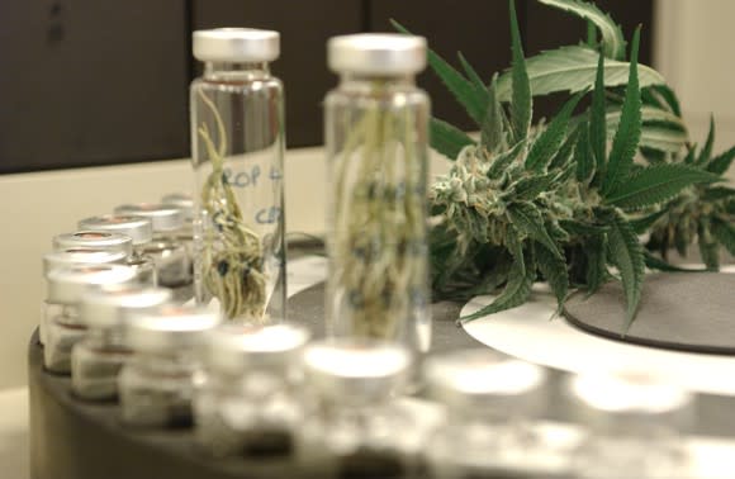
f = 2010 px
(1) Depth of the dried plant stem in vial seen at (380, 221) from the viewer in metres?
Solution: 0.408
(2) Quick one: depth of the metal vial cap seen at (629, 398) in metres?
Solution: 0.358
(3) I'm trying to tell which is farther from the camera, the green leaf seen at (625, 128) or the reflective metal lid seen at (485, 382).
Solution: green leaf
(4) Could you estimate how far the tall glass vial seen at (378, 189) is from the camera in metres?
Solution: 0.408
(5) distance camera the small vial seen at (251, 390)
Report lengths in metres.
Solution: 0.371
(6) the camera and the point at (572, 336) less than 0.3 metres apart?
Solution: No
